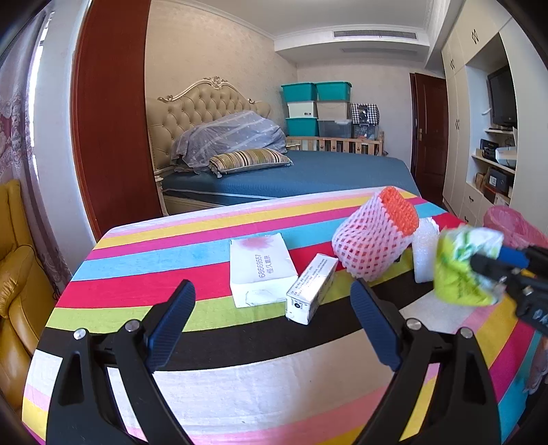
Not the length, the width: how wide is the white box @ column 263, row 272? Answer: 6.6cm or so.
